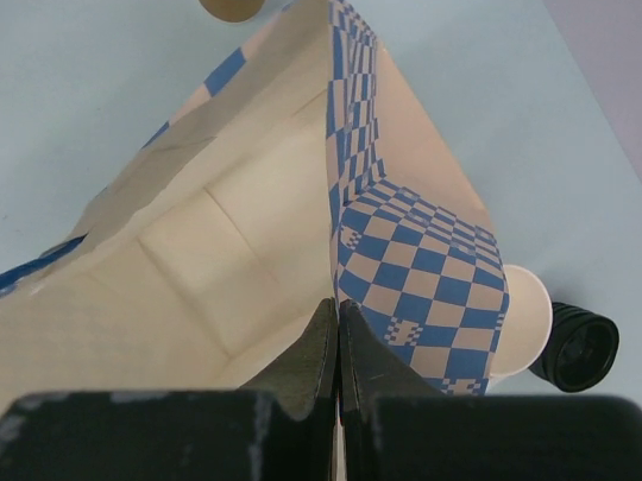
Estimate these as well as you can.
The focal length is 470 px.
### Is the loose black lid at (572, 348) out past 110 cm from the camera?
Nope.

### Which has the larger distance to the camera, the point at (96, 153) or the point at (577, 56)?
The point at (577, 56).

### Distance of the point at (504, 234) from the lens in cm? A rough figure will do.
About 53 cm.

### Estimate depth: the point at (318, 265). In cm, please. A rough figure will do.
About 46 cm.

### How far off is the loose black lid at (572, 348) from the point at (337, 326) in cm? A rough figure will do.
About 46 cm.

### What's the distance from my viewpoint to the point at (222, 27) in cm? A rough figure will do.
About 46 cm.

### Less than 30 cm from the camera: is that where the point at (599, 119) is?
Nope.

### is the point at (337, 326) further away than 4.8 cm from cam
Yep.

